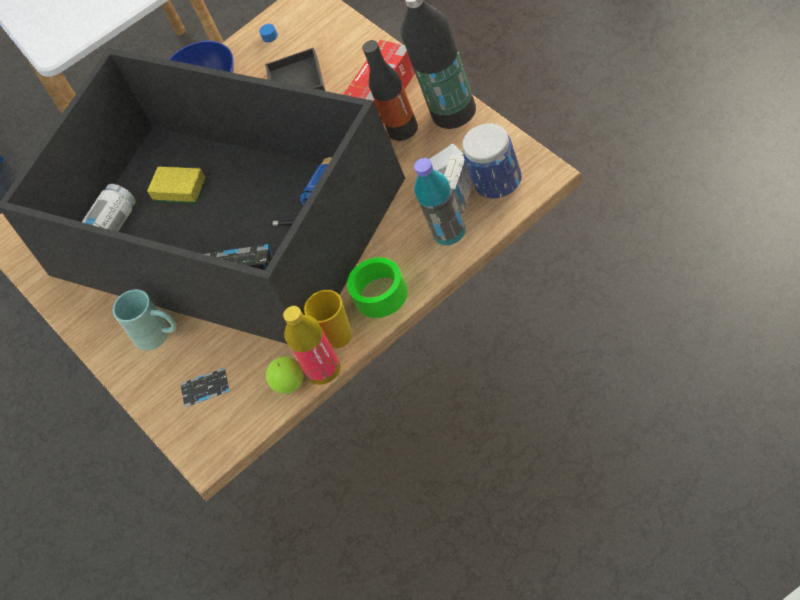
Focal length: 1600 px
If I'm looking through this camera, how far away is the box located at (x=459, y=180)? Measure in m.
Roughly 2.88 m from the viewpoint.

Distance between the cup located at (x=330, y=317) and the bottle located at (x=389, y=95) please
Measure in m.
Roughly 0.44 m.

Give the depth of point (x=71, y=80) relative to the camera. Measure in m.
Roughly 4.37 m from the viewpoint.

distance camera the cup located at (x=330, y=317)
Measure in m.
2.82 m or so.

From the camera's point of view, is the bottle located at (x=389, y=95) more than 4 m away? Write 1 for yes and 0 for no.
0

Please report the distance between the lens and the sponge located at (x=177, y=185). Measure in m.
Its depth is about 3.09 m.

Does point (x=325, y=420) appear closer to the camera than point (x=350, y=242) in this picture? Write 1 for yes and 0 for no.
0

